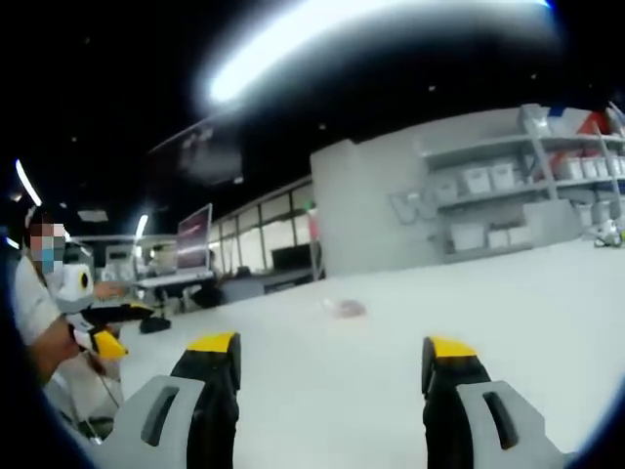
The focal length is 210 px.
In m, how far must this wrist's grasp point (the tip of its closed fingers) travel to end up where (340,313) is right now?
0.330

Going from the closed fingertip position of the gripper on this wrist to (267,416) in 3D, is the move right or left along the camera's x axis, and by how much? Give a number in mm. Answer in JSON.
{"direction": "left", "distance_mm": 64}

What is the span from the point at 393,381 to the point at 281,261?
325.1 cm

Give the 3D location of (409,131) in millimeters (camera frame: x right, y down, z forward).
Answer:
(1230, -1627, 2547)

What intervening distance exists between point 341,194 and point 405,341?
9.455 feet

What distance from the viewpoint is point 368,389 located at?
16.6 centimetres

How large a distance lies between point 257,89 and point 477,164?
9.346ft

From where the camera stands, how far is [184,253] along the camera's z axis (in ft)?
2.448

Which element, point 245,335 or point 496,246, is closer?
point 245,335

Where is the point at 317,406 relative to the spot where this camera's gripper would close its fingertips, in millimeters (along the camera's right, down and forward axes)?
(-18, 96, 20)

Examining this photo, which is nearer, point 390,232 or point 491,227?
point 491,227

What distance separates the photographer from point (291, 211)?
13.517ft

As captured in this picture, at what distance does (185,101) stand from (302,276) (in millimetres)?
2793

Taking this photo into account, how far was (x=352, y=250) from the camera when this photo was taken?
296.4 centimetres

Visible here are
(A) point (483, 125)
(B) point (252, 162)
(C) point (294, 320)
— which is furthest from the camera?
(B) point (252, 162)

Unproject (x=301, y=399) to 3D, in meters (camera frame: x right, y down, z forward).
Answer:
(-0.024, 0.154, 0.161)

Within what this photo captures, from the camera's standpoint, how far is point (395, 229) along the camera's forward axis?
8.885 ft

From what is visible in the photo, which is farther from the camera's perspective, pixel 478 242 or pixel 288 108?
pixel 288 108

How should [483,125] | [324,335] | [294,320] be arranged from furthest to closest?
[483,125] → [294,320] → [324,335]

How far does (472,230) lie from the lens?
191.3cm

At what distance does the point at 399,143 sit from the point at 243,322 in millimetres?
3014

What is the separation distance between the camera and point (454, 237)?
2032mm

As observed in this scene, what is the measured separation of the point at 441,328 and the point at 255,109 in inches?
113.39

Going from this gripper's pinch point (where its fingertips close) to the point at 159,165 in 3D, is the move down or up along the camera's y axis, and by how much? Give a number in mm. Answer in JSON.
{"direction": "up", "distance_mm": 411}

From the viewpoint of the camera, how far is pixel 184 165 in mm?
667

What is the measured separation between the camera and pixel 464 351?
0.081 metres

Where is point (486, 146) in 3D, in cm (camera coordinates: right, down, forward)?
(177.9, -106.5, 158.7)
